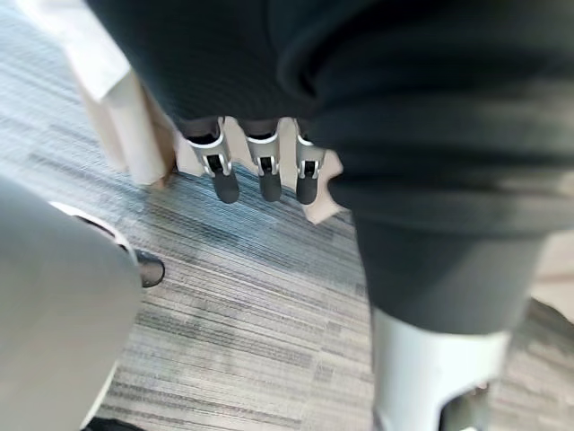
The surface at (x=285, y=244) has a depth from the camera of 62.7 centimetres.
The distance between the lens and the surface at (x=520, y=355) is 81.2 centimetres.
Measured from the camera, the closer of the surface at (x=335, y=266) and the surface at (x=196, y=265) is the surface at (x=196, y=265).
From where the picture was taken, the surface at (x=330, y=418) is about 60.5 centimetres away.
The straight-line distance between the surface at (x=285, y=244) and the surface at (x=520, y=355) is 80.0 centimetres.
